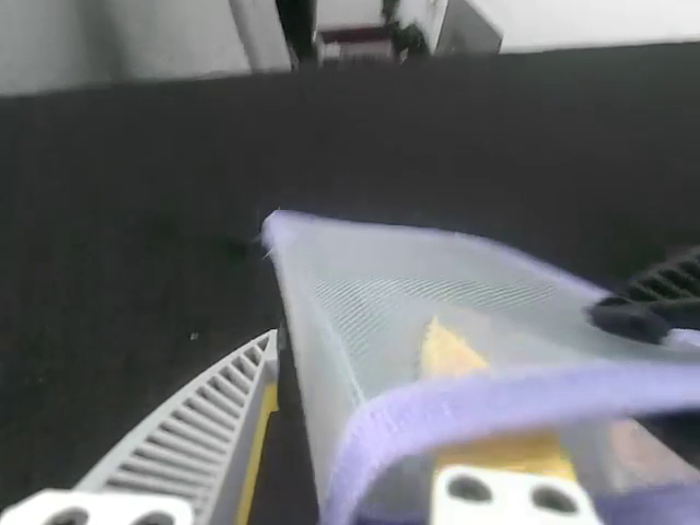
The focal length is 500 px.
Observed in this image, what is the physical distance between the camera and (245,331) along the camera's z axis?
255mm

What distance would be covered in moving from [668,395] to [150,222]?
27.3cm

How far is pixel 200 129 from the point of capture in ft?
1.138

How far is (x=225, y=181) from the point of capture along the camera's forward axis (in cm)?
32.0

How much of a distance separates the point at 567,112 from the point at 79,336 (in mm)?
362

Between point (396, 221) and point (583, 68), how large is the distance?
0.239 metres

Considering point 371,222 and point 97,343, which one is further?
point 371,222

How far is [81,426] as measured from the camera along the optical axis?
22.2cm

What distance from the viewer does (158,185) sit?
314 mm

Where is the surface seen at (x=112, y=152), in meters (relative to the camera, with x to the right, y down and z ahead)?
(-0.148, -0.068, 0.329)

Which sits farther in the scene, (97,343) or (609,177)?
(609,177)

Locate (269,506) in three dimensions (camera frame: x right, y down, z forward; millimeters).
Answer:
(-28, 104, 206)

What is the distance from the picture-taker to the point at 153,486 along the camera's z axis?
3.10 inches

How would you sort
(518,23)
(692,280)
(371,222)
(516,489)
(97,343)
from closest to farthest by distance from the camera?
(516,489) < (692,280) < (97,343) < (371,222) < (518,23)

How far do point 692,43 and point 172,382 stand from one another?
0.520m

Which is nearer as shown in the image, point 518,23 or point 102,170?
point 102,170

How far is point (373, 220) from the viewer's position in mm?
306

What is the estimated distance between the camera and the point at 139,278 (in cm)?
27.2

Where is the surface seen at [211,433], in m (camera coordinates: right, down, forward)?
(-0.022, 0.032, 0.090)

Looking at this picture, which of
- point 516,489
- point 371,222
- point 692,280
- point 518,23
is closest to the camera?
point 516,489

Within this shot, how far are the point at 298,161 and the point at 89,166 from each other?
13.4 cm

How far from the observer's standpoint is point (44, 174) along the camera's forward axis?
1.033 ft

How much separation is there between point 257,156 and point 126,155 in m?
0.085
